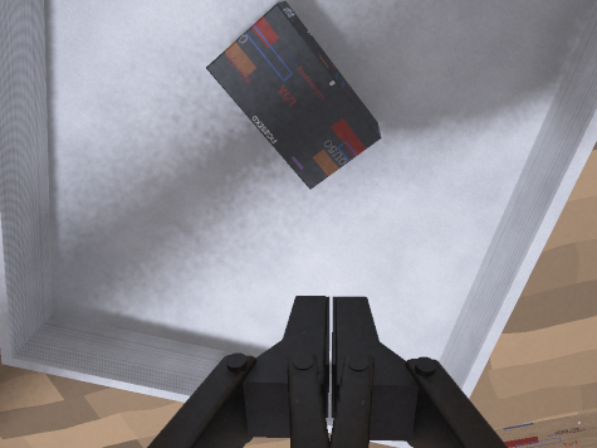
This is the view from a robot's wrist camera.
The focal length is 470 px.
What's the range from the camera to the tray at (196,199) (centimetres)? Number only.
24.1
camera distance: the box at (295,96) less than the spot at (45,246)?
yep
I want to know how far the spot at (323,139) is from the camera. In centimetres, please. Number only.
19.3
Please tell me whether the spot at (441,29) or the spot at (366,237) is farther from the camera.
spot at (366,237)
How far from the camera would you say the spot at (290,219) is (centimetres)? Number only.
24.1
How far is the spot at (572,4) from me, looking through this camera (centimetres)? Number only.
18.3
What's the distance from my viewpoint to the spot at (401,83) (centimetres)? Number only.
20.4
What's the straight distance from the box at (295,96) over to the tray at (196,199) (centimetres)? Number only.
8.4
